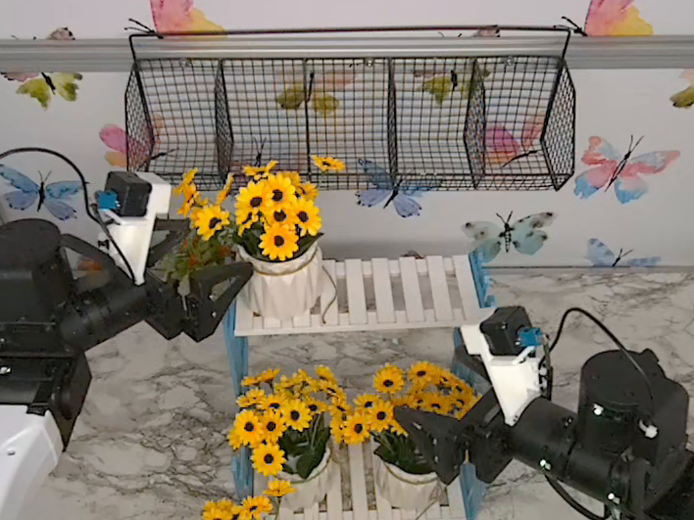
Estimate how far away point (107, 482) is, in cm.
99.2
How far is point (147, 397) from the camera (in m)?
1.078
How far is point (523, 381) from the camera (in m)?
0.591
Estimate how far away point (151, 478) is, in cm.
99.4
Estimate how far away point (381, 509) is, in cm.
94.9
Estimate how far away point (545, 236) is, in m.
1.224
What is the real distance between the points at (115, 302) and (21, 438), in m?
0.163
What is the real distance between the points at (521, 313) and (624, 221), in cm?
70.7
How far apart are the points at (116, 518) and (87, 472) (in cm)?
8.5
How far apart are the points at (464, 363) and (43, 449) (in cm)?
38.2
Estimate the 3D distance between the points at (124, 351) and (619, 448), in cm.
80.9
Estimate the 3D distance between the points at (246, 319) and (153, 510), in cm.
32.1
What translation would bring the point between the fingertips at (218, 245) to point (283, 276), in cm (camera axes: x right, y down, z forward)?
6.3, 2.9, 2.3
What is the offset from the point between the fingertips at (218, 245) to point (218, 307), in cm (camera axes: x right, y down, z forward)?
0.6, 6.3, -4.1
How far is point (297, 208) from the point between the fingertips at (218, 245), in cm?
9.4
